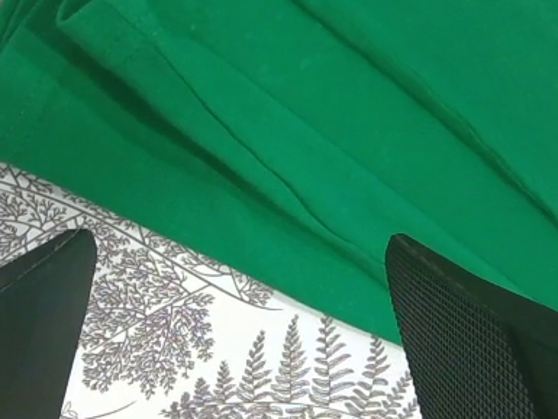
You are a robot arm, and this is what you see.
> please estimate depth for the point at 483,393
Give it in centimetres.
9.2
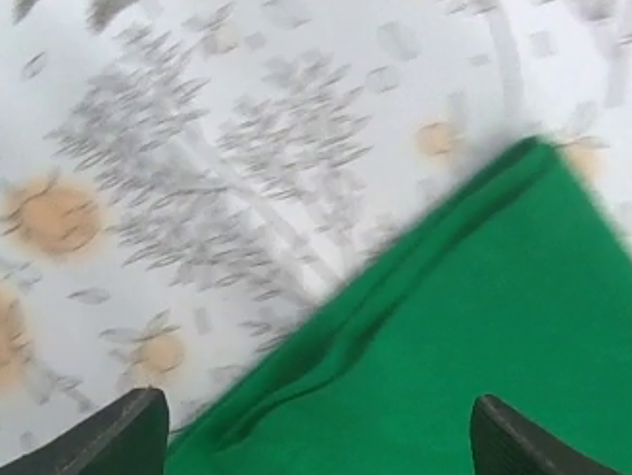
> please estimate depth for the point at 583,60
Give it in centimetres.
22.5
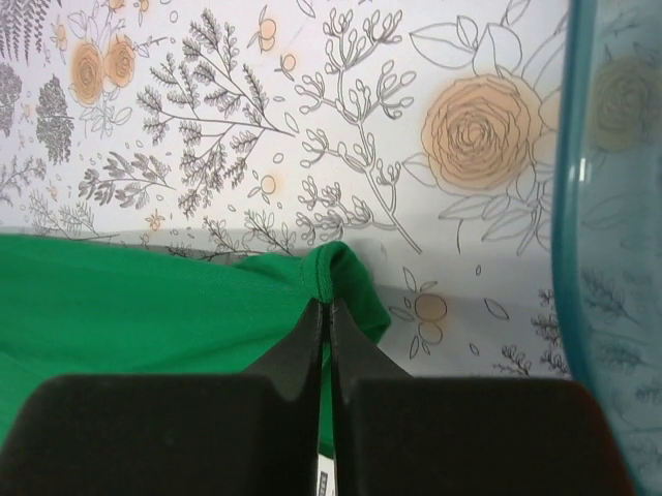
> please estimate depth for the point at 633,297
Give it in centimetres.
12.0
